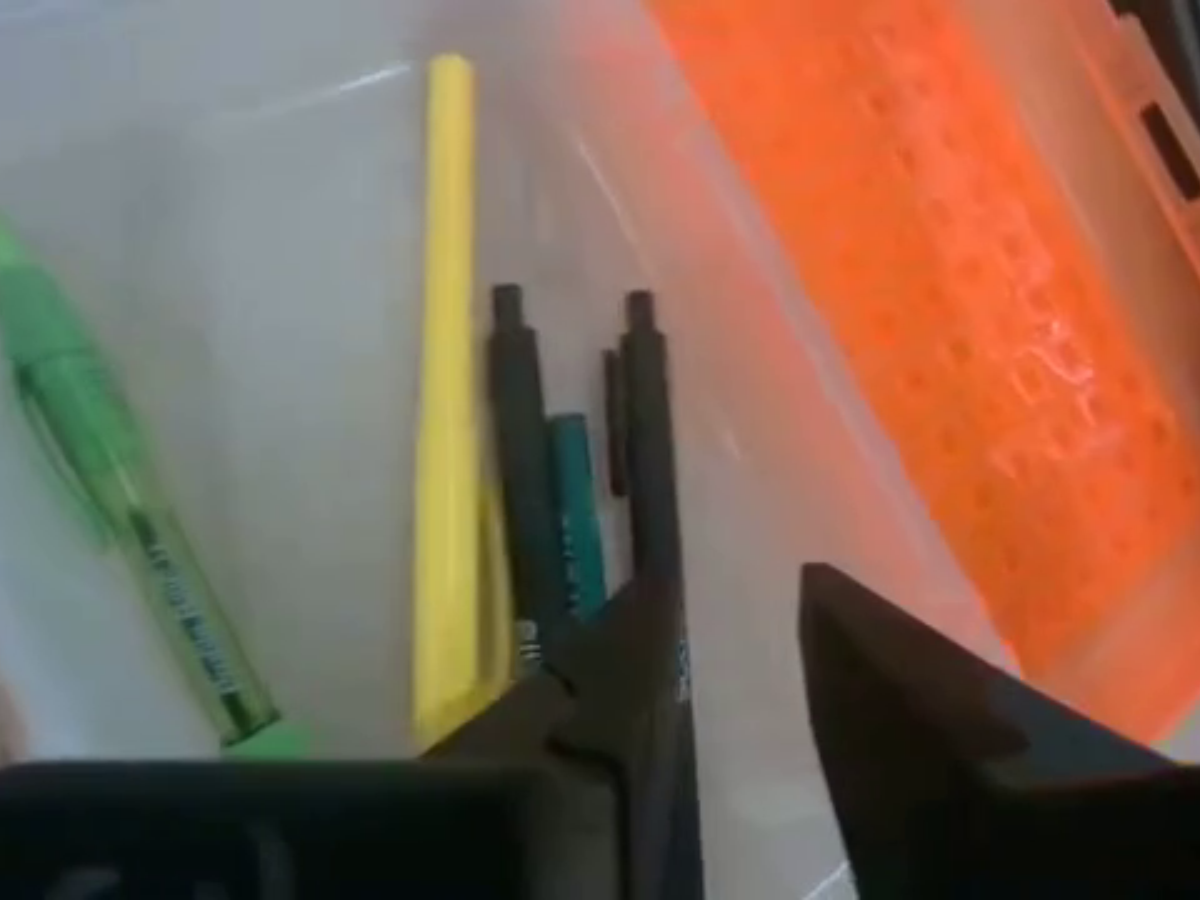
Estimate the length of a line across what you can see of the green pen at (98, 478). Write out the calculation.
Actual size ≈ 1.3 cm
Endpoints: (72, 492), (148, 454)
Size in the image = sqrt((148 - 72)^2 + (492 - 454)^2) = 85 px
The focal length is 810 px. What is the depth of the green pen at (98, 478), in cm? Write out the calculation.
Distance from the camera = focal length * actual size / size in the image = 810 * 1.3 / 85 = 12.4 cm
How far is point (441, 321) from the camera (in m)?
0.155
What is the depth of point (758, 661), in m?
0.175
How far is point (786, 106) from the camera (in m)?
0.203
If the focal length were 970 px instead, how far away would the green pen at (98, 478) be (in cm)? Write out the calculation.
Distance from the camera = focal length * actual size / size in the image = 970 * 1.3 / 85 = 14.8 cm
